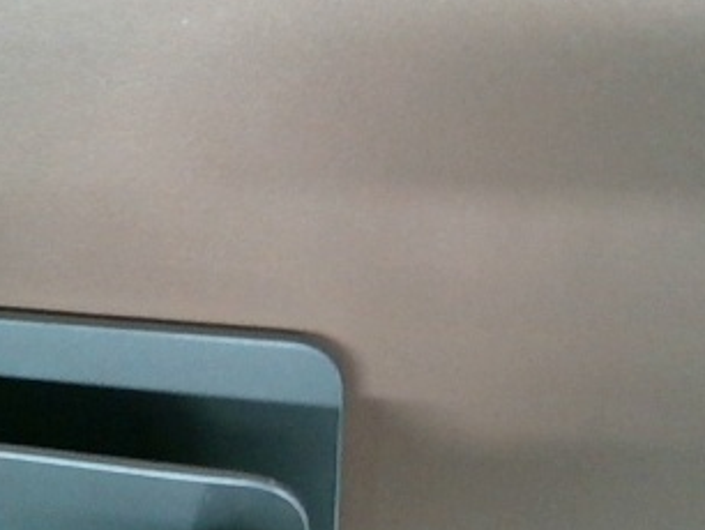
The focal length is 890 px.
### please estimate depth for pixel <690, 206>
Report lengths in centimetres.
approximately 18.0 centimetres

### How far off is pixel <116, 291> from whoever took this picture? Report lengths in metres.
approximately 0.195 metres

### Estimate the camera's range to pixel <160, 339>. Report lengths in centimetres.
approximately 19.0 centimetres

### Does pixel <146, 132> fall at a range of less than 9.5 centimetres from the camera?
no

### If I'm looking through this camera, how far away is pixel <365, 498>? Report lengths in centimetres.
approximately 20.7 centimetres

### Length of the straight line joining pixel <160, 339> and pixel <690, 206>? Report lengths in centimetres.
approximately 11.1 centimetres

